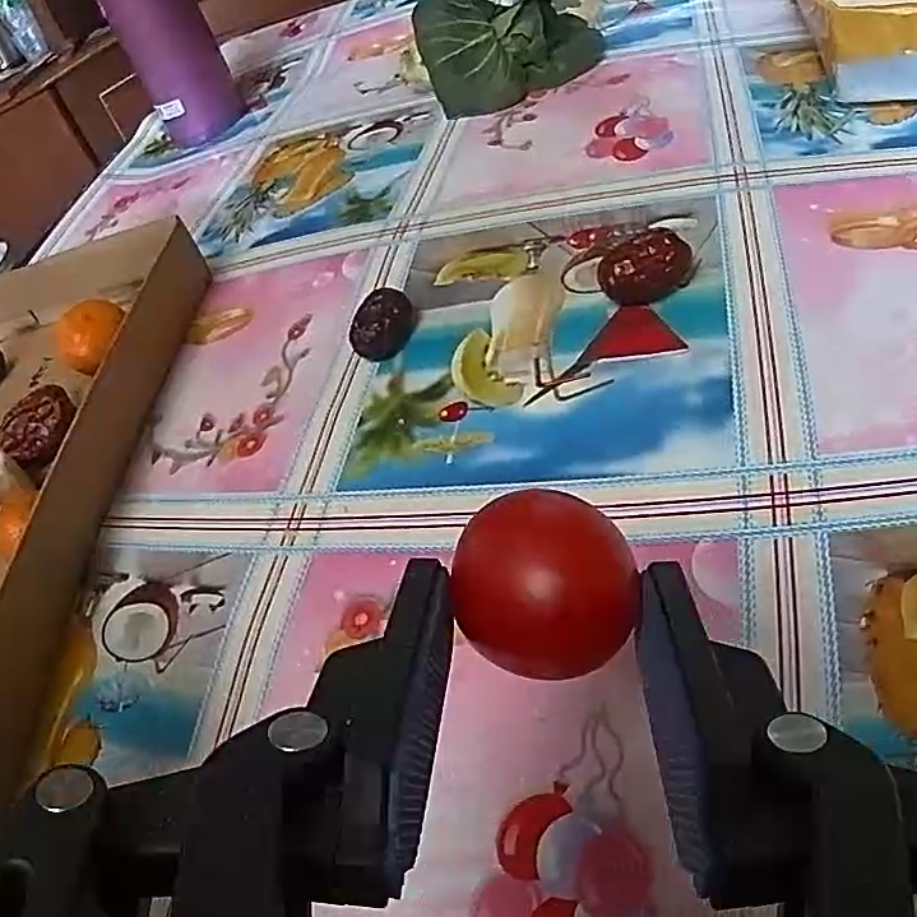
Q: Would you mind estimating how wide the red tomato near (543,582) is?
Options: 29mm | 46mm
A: 29mm
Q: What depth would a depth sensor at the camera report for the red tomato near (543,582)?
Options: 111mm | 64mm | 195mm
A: 111mm
